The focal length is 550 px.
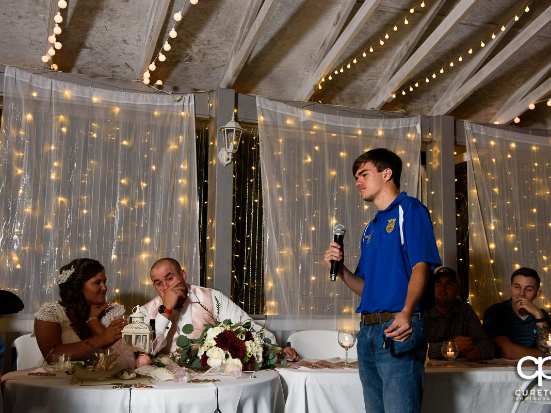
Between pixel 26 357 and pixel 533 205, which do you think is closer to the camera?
pixel 26 357

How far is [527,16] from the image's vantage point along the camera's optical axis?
15.6 feet

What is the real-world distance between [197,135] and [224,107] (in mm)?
440

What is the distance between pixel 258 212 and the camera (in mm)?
4947

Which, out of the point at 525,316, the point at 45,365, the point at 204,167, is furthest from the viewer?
the point at 204,167

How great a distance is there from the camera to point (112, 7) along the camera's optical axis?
4.12m

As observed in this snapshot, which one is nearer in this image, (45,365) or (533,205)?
(45,365)

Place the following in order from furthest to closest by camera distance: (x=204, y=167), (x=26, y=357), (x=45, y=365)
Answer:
(x=204, y=167), (x=26, y=357), (x=45, y=365)

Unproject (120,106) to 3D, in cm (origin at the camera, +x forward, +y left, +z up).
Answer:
(445, 126, 81)

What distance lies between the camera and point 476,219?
5267mm

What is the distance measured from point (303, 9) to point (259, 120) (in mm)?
970

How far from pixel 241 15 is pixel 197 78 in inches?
27.7

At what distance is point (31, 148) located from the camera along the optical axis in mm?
4103

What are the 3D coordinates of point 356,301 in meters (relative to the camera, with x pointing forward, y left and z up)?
(4.82, -0.70, -0.83)

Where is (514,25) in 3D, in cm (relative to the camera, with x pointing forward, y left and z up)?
(486, -209, 158)

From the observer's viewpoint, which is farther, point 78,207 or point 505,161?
point 505,161

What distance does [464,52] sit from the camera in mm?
5065

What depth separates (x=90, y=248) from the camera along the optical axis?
13.8ft

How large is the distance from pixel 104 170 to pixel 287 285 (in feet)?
5.76

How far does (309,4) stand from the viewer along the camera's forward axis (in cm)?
441

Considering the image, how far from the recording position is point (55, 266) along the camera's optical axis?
4.06 meters

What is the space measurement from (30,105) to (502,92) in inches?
171

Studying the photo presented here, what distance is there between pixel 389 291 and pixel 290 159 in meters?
2.74
